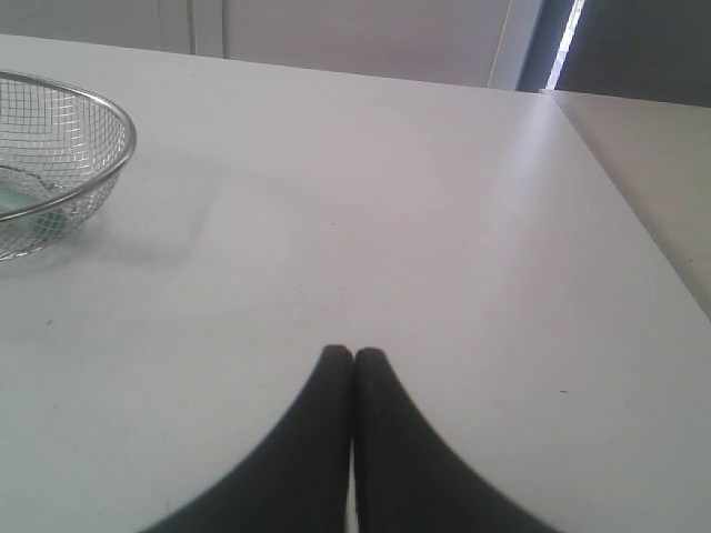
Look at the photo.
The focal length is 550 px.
proximity winner the spot at pixel (372, 265) vs the spot at pixel (109, 59):
The spot at pixel (372, 265).
which nearer the spot at pixel (319, 133) vs the spot at pixel (78, 379):
The spot at pixel (78, 379).
distance from camera to the spot at pixel (568, 448):
11.3 inches.
Euclidean distance the spot at pixel (109, 59) to the spot at pixel (372, 265):
19.1 inches.
the spot at pixel (383, 329) depth estimate:
13.6 inches.
